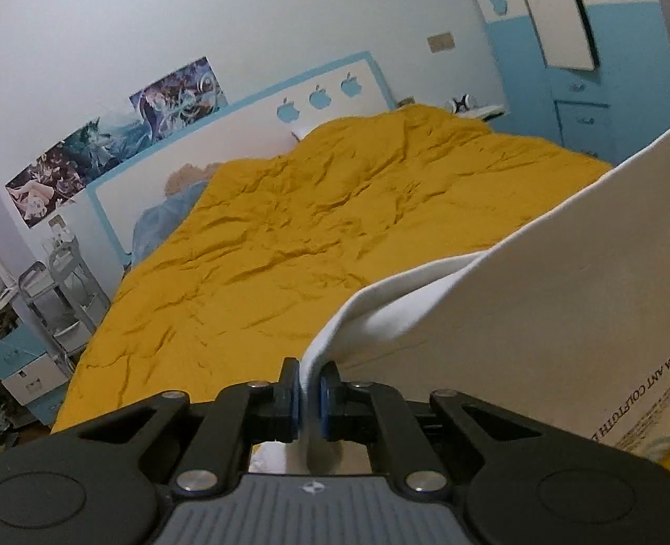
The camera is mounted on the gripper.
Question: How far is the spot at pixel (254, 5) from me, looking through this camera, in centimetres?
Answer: 155.7 cm.

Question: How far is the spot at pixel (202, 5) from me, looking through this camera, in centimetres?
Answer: 149.4 cm.

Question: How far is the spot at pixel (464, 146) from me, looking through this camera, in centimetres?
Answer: 118.9 cm.

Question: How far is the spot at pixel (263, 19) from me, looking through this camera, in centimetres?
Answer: 159.8 cm.

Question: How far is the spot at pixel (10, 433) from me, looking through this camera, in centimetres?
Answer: 164.1 cm.

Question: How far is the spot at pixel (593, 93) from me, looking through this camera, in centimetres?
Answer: 139.0 cm.

